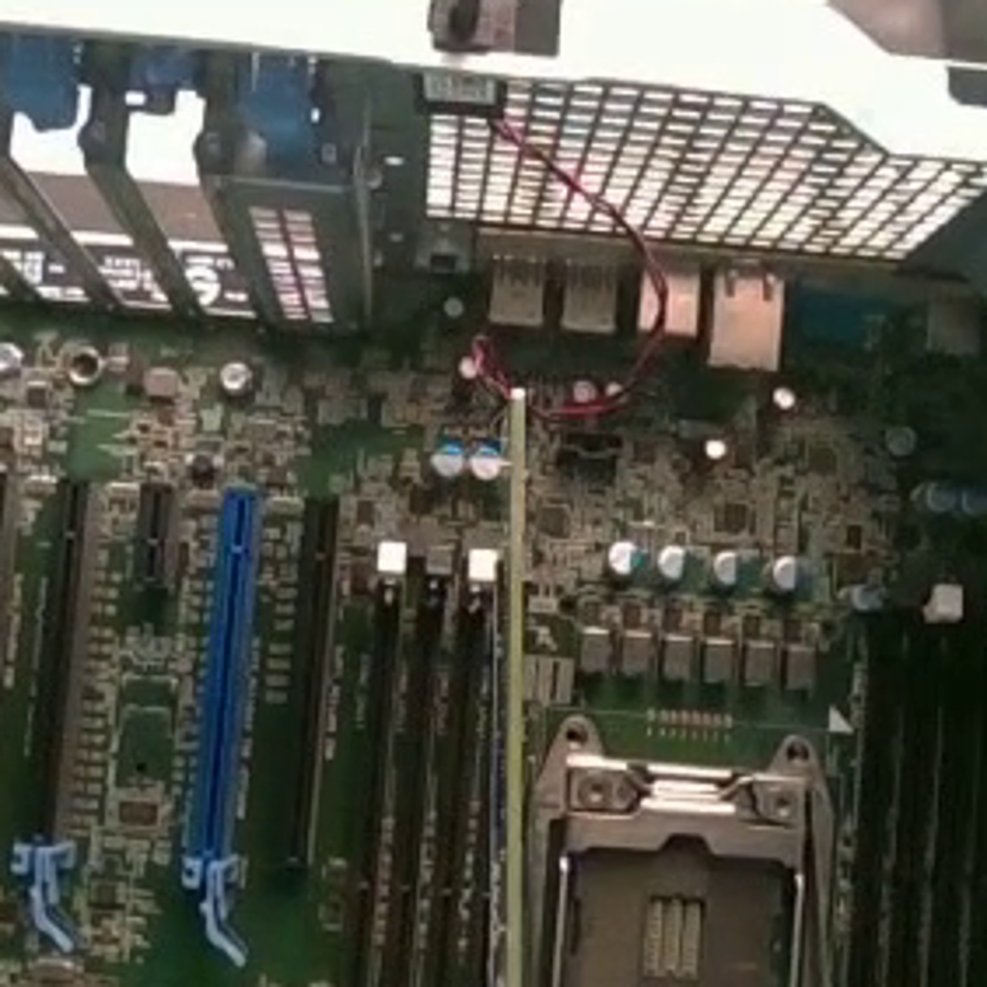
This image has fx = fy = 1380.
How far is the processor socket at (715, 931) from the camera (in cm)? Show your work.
Physical size: about 6.9 cm
Edge pixels: (546, 926), (819, 935)
Size in pixels = sqrt((819 - 546)^2 + (935 - 926)^2) = 273 px
Depth = focal length * physical size / size in pixels = 1380 * 6.9 / 273 = 34.9 cm
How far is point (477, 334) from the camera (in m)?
0.350
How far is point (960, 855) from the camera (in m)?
0.346
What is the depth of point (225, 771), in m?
0.335
